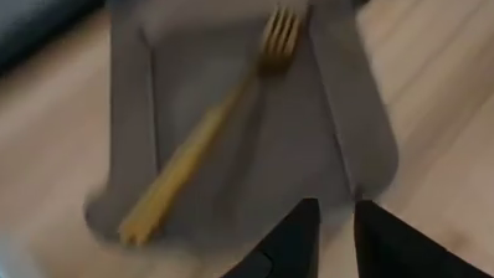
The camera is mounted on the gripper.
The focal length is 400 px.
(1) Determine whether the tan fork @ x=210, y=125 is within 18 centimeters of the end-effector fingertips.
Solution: yes
